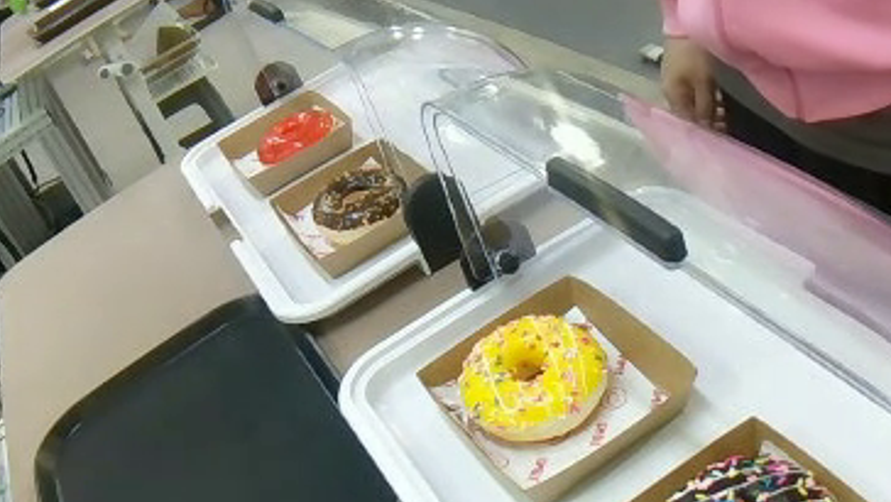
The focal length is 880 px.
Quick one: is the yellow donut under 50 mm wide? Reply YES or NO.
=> NO.
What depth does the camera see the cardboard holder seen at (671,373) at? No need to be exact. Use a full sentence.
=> The cardboard holder seen at (671,373) has a depth from the camera of 537 mm.
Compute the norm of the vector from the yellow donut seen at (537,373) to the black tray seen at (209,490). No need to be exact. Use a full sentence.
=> Taking depth into account, the yellow donut seen at (537,373) and the black tray seen at (209,490) are 258 mm apart.
